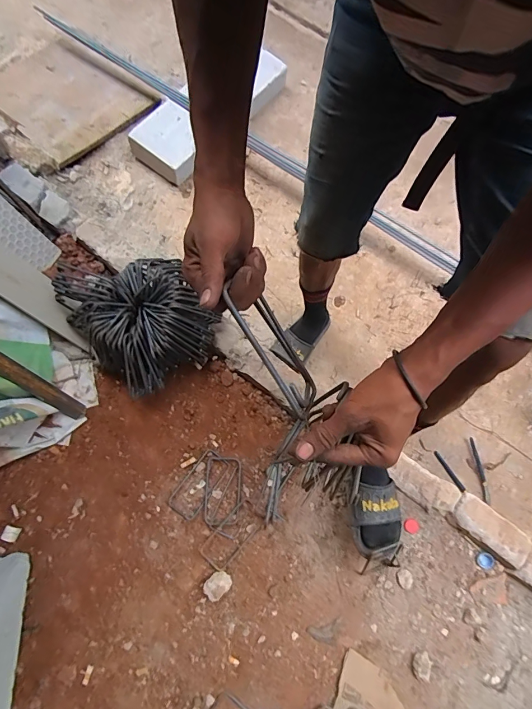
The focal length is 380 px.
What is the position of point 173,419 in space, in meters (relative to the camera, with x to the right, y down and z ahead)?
(-0.218, 0.157, 0.892)

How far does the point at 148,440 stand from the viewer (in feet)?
2.822

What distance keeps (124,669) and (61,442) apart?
1.592 feet

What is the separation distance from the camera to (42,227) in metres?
1.075

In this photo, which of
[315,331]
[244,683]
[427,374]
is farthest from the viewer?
[315,331]

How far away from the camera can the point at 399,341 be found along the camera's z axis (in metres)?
1.168

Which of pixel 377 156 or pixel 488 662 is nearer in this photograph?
pixel 377 156

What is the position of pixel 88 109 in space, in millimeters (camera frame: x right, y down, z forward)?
(-609, -831, 1382)

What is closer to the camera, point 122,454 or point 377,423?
point 377,423

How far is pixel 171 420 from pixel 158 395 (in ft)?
0.276

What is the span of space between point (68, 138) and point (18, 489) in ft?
3.690

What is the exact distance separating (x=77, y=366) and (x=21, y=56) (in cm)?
131.2

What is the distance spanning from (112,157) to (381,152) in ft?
3.576

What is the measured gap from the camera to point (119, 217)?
125.0cm

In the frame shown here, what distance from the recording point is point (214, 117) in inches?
14.31

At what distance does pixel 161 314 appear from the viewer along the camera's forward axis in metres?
0.800

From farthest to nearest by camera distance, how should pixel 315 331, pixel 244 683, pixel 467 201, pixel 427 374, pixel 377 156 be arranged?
pixel 315 331, pixel 244 683, pixel 377 156, pixel 467 201, pixel 427 374

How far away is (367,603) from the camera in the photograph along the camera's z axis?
0.776 meters

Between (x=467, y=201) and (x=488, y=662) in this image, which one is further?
(x=488, y=662)

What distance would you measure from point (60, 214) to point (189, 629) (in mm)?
1069

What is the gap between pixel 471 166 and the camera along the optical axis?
46.0 cm

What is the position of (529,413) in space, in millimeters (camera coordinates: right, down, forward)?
(780, 178, 1136)

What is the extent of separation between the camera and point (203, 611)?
0.754 meters
